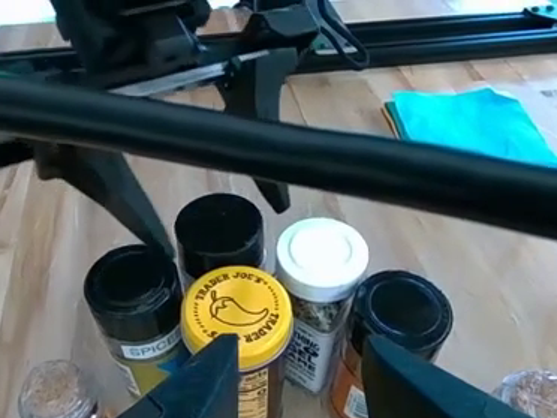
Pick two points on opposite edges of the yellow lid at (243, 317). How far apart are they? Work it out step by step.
Real size: about 4.9 cm
Opposite edges: (185, 294), (290, 336)
Apparent size = sqrt((290 - 185)^2 + (336 - 294)^2) = 113 px
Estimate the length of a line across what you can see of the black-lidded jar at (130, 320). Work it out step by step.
Real size: about 4.0 cm
Opposite edges: (103, 334), (180, 297)
Apparent size = sqrt((180 - 103)^2 + (334 - 297)^2) = 85 px
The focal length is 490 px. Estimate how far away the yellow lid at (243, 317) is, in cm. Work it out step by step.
Distance from the camera = focal length * real size / apparent size = 490 * 4.9 / 113 = 21.2 cm
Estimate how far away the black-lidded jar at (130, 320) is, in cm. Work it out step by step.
Distance from the camera = focal length * real size / apparent size = 490 * 4.0 / 85 = 23.1 cm
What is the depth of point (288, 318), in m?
0.21
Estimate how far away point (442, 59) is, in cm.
56.8
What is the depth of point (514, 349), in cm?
32.3
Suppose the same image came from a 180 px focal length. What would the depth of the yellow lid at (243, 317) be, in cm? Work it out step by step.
Distance from the camera = focal length * real size / apparent size = 180 * 4.9 / 113 = 7.8 cm
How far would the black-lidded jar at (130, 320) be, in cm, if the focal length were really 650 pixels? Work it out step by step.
Distance from the camera = focal length * real size / apparent size = 650 * 4.0 / 85 = 30.6 cm
